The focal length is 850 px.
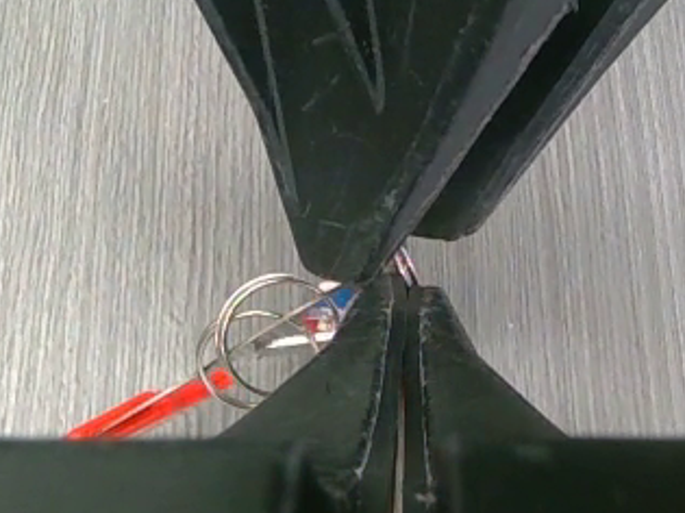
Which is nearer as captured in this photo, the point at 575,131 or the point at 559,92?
the point at 559,92

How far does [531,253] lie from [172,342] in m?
0.152

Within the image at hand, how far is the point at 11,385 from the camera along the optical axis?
0.314 m

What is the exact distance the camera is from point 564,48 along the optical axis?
112 millimetres

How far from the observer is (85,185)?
33.5 centimetres

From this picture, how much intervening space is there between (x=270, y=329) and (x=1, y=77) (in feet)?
0.471

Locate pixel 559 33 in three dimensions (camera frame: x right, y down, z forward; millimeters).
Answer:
(29, -30, 111)

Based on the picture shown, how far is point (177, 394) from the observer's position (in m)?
0.322

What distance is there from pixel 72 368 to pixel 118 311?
0.083 feet

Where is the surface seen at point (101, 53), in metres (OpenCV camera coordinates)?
(-0.097, -0.082, 0.347)

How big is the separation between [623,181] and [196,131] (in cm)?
18.9

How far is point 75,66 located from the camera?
345 millimetres

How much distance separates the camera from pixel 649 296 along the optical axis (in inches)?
14.45

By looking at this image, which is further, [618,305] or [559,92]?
[618,305]

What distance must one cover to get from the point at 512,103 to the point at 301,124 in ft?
0.101

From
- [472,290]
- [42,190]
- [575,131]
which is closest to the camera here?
[42,190]

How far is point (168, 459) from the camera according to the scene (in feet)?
0.116

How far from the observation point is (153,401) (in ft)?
1.044

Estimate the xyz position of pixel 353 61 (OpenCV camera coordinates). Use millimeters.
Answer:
(1, -25, 108)

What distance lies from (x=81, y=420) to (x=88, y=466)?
0.972ft

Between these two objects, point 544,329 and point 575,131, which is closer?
point 544,329

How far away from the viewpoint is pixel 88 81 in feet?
1.129

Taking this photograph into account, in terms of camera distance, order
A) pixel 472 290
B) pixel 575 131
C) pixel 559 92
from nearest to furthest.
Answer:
pixel 559 92, pixel 472 290, pixel 575 131
